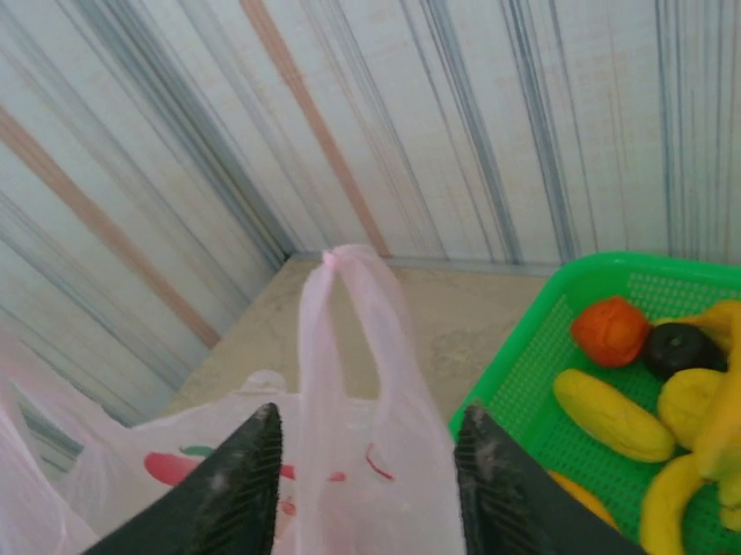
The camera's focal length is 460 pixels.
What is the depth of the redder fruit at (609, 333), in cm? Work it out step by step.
Physical size ≈ 7.0 cm
Opposite edges: (588, 356), (636, 307)
Apparent size = √((636 - 588)² + (356 - 307)²) = 69 px
Distance from the camera = focal length × physical size / apparent size = 460 × 7.0 / 69 = 46.7 cm
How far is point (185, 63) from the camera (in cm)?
79.9
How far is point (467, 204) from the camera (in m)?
0.694
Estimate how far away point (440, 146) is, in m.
0.644
